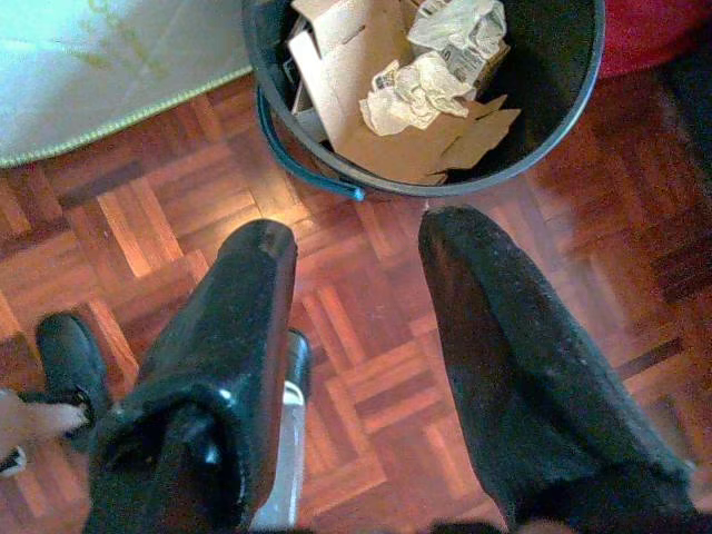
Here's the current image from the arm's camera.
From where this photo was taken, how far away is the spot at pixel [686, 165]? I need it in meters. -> 0.680m.
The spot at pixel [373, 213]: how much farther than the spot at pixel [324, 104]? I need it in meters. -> 0.187m.
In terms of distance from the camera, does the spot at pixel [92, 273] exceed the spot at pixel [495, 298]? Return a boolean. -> True
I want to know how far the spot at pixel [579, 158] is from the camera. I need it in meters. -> 0.674m.
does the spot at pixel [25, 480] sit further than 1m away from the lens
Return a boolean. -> False
